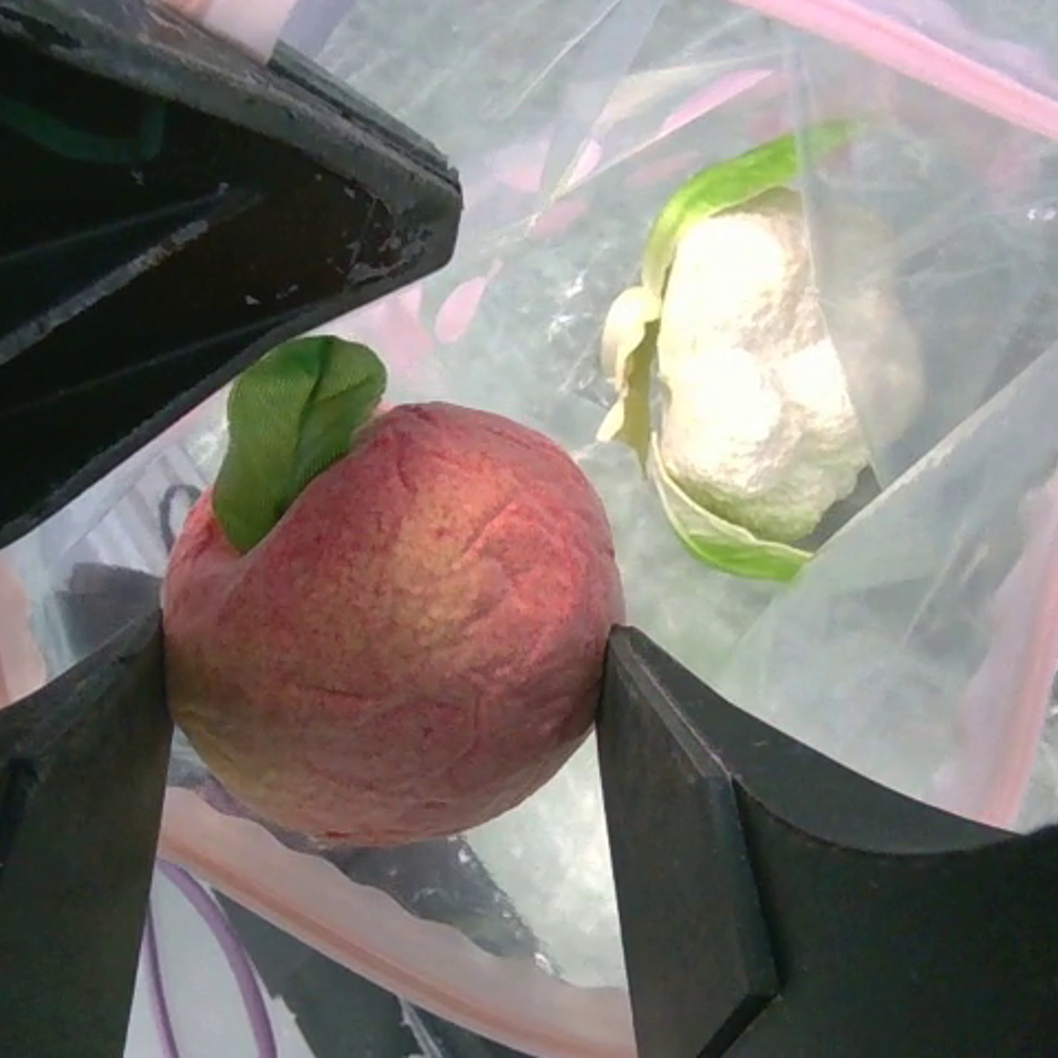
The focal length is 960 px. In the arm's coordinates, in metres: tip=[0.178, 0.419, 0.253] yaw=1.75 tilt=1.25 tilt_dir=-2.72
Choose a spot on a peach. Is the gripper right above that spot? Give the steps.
Peach: at (382, 644)
Spot straight below the gripper: (399, 644)
Error right in the picture ~ 0.015 m
Error up in the picture ~ -0.005 m
Picture right, in the arm's axes = (cos(yaw), sin(yaw)) = (cos(1.75), sin(1.75)) = (-0.178, 0.984)
Picture up, in the arm's axes = (-sin(yaw), cos(yaw)) = (-0.984, -0.178)
Move = error right * picture right + error up * picture up = 0.015 * (-0.178, 0.984) + (-0.005) * (-0.984, -0.178) = (0.002, 0.016) m
Target = tip + move = (0.178, 0.419) + (0.002, 0.016) = (0.180, 0.435) m
Distance to move = sqrt(0.002**2 + 0.016**2) = 0.016 m
Lined up (within 0.02 m)? 0.016 < 0.02, so yes
